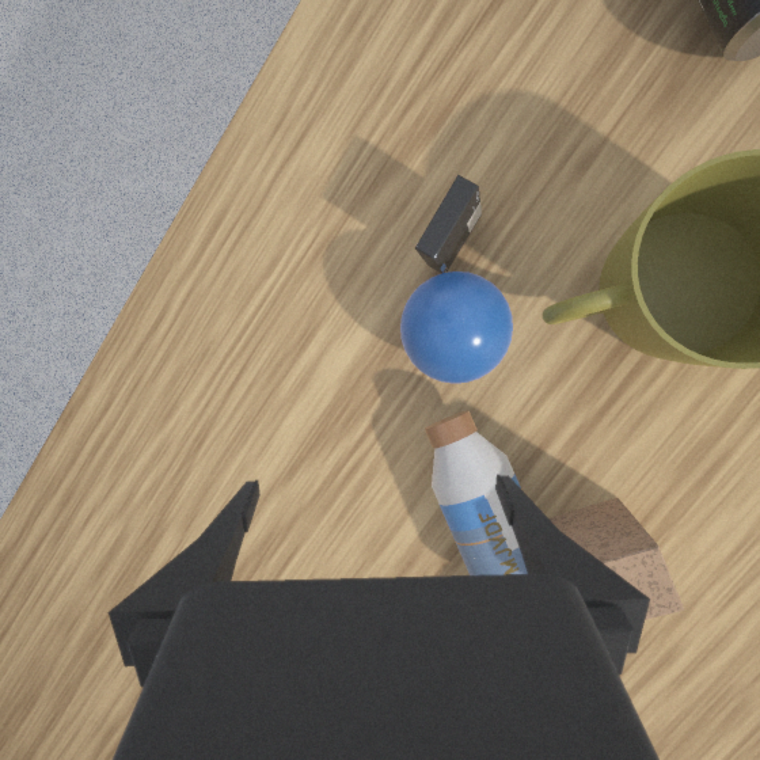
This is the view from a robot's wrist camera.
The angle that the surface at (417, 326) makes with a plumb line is 53°.
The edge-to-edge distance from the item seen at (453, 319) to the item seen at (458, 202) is 0.5 centimetres.
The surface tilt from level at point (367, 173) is 0°.
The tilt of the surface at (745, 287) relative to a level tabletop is 0°.
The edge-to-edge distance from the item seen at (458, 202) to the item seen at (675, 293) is 6.5 centimetres.
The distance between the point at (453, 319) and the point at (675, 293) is 14.2 centimetres.
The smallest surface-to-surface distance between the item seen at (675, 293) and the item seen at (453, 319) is 1.7 centimetres.
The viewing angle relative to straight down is 13°.
